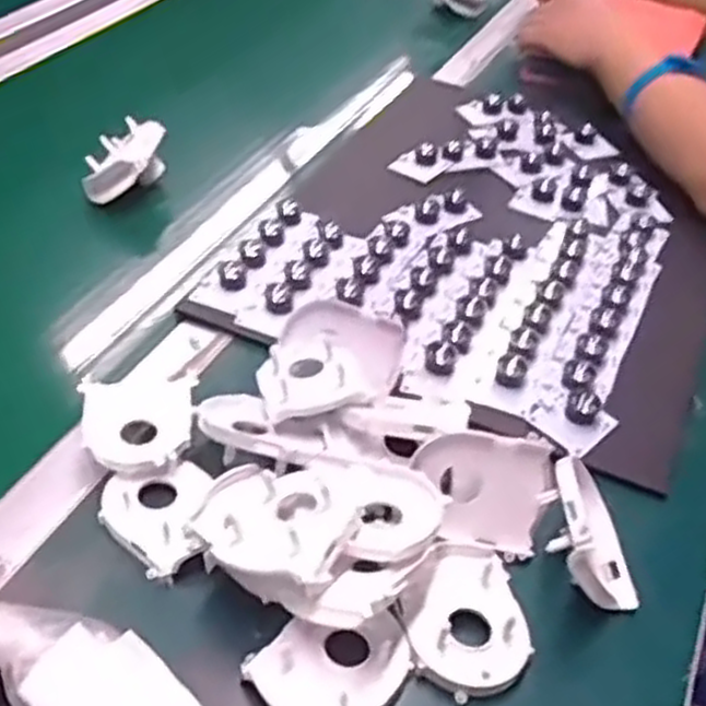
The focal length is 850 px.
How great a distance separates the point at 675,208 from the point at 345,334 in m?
0.378

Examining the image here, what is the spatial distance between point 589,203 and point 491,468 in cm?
37.8

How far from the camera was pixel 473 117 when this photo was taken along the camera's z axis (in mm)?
878

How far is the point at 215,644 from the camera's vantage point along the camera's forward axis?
44.5cm

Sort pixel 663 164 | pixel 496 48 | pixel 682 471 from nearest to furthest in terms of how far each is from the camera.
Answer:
pixel 682 471 < pixel 663 164 < pixel 496 48

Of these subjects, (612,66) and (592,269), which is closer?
(592,269)

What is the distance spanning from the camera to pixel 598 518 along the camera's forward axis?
0.510 m

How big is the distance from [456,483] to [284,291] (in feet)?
0.659

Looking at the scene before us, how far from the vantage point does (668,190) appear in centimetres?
81.0

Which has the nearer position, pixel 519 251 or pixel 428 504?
pixel 428 504

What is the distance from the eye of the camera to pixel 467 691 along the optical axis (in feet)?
1.397

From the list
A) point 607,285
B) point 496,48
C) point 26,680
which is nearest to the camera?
point 26,680

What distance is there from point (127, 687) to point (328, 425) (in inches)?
7.89

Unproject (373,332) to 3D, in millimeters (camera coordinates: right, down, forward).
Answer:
(13, -13, 563)

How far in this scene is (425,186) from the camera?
790mm

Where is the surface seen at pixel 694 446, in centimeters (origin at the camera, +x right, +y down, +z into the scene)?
(22.4, 6.2, 57.1)

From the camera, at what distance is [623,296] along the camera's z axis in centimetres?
65.2

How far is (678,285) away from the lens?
706 millimetres

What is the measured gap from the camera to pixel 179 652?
17.39 inches

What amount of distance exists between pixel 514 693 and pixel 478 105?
2.042 ft

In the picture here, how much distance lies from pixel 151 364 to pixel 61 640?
24.6 cm

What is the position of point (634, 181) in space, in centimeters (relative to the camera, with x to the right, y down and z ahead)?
(25.3, -15.3, 79.3)

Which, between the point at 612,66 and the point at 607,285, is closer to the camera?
the point at 607,285
